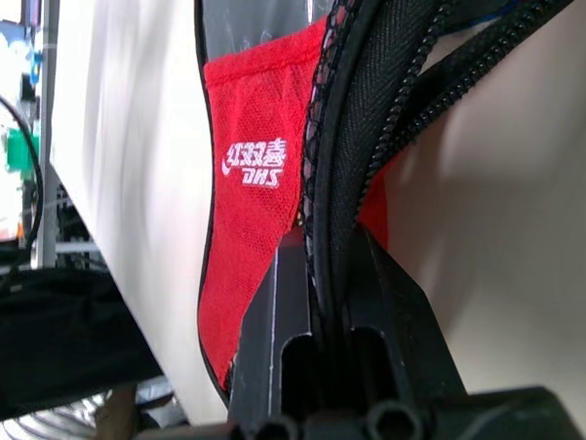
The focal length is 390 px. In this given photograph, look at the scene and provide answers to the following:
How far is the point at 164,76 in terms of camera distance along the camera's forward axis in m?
0.232

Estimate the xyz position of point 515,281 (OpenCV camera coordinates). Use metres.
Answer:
(0.048, 0.013, 0.083)

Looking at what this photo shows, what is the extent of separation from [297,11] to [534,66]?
0.079 meters

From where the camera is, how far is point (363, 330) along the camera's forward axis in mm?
60

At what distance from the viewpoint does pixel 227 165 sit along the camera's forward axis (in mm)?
143

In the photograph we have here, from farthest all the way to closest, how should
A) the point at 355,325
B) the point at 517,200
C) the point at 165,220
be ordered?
1. the point at 165,220
2. the point at 517,200
3. the point at 355,325

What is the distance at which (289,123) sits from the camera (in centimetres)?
12.0

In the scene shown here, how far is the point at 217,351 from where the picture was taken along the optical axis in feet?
0.493

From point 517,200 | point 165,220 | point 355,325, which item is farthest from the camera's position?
point 165,220

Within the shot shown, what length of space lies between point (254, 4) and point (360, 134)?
0.365ft

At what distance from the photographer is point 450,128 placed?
0.093 m

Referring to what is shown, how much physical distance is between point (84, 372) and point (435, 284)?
87.6 centimetres

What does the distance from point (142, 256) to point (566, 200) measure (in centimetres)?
24.1

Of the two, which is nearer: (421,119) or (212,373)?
(421,119)

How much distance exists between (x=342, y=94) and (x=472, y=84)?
0.029 m

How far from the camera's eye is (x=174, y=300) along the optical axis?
0.220 metres

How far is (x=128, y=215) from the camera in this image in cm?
28.1

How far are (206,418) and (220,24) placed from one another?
18.5 centimetres

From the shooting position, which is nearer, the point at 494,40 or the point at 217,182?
the point at 494,40

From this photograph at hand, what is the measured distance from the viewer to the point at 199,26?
0.190 m

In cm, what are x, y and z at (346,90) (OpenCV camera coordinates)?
(0.9, -2.1, 6.1)

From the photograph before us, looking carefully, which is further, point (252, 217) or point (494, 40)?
point (252, 217)

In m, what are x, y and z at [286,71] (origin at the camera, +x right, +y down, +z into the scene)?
(-0.002, -0.048, 0.123)
